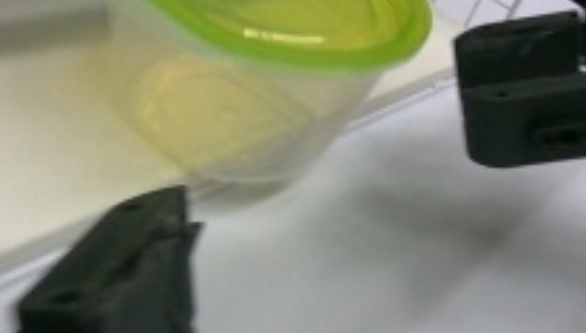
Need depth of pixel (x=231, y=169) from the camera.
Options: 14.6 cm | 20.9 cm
20.9 cm

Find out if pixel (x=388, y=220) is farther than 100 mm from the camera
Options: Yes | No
Yes

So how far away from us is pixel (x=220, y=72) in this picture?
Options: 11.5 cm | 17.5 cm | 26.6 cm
17.5 cm

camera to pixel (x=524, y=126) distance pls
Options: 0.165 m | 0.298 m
0.165 m

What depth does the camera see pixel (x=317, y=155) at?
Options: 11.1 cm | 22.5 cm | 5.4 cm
22.5 cm

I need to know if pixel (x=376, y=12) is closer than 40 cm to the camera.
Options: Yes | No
Yes

